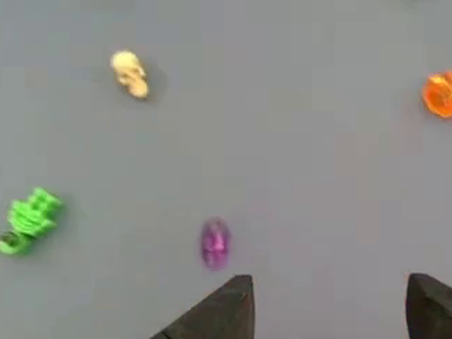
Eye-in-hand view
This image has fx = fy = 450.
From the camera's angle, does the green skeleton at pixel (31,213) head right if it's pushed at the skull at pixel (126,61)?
yes
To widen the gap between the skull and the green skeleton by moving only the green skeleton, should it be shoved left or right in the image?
left
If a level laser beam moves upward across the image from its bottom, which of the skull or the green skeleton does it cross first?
the green skeleton
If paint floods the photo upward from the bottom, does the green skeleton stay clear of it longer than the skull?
no
